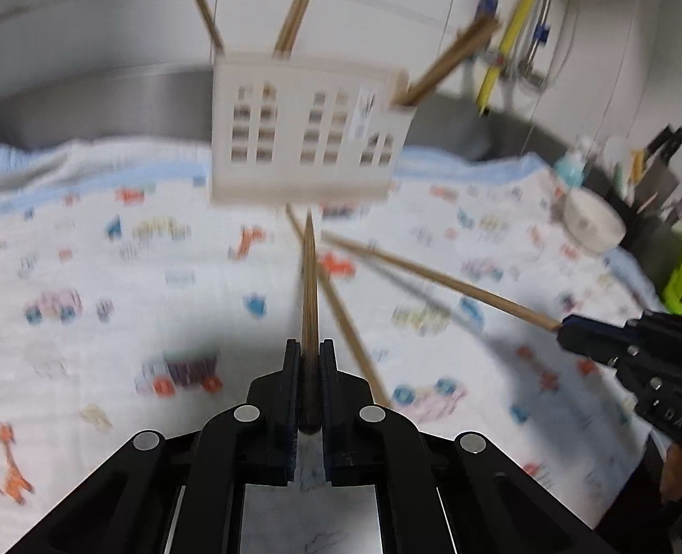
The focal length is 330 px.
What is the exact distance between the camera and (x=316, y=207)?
31.5 cm

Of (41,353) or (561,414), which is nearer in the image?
(41,353)

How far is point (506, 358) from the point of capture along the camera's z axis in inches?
9.09

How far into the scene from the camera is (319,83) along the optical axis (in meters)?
0.23

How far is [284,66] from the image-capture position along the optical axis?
0.699 ft

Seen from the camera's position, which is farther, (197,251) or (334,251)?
(334,251)

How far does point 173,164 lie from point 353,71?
0.21 m

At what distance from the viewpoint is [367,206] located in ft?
1.11

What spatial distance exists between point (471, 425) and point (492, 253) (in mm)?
208

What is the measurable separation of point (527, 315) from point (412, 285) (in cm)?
10.6

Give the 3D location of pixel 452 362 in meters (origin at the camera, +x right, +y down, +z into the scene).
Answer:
(0.080, 0.061, 0.219)

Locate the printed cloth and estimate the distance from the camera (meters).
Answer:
(97,296), 0.182 meters

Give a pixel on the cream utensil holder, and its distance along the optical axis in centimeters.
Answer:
(309,137), 26.7 centimeters

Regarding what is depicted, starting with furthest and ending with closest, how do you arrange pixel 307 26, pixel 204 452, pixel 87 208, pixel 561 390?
pixel 307 26 > pixel 87 208 > pixel 561 390 > pixel 204 452

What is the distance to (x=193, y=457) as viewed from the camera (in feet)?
0.20

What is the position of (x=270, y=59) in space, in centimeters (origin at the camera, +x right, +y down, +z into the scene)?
(-5.1, -16.7, 20.6)

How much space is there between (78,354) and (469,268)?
332mm

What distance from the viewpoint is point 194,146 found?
0.33 metres

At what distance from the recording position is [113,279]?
0.644 ft
